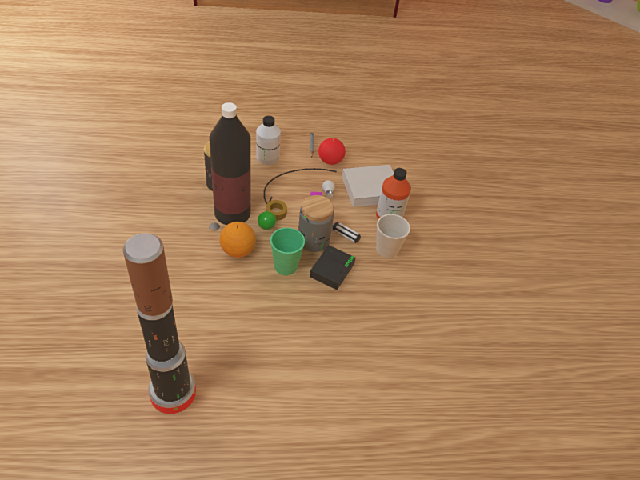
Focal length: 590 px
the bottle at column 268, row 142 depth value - 1.49 m
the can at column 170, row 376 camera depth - 0.98 m
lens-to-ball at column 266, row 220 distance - 1.37 m
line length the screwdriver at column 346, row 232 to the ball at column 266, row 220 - 0.19 m
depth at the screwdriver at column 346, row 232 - 1.39 m
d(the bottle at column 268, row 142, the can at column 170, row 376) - 0.71 m
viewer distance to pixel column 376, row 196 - 1.46 m
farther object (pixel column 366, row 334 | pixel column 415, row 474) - pixel column 366, row 334
